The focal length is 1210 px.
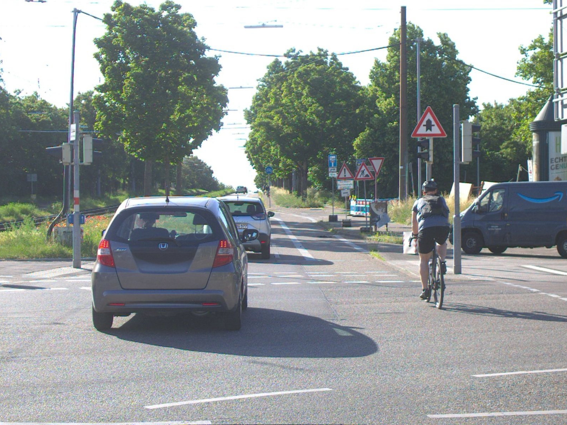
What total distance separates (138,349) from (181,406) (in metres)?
3.60

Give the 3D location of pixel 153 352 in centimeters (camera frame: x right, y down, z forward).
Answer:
(-123, 132, 1148)

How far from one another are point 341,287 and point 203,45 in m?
28.4

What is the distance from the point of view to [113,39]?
4807 centimetres

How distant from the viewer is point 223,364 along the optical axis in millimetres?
10532

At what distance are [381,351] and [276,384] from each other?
238 cm

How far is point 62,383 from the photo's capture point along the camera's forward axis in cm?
963

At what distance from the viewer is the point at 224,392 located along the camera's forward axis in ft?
29.8

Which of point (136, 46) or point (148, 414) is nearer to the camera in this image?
point (148, 414)

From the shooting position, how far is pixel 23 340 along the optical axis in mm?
12405

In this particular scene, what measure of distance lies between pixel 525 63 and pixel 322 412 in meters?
61.3

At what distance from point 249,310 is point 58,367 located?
532 cm

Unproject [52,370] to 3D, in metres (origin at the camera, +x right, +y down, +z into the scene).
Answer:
(-1.99, 1.35, 10.46)

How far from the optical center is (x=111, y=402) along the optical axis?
8.65m

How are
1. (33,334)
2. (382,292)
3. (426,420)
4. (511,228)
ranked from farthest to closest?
(511,228) > (382,292) > (33,334) > (426,420)

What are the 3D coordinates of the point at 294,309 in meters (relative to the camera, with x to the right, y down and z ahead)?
(0.14, 1.23, 15.55)

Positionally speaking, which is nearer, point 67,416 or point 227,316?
point 67,416

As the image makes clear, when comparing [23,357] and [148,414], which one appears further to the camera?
[23,357]

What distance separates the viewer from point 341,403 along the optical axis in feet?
28.1

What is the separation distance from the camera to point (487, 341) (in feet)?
40.3

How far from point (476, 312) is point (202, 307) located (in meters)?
4.32

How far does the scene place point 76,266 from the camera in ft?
81.7

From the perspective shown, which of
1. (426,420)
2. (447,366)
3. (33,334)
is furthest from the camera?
(33,334)
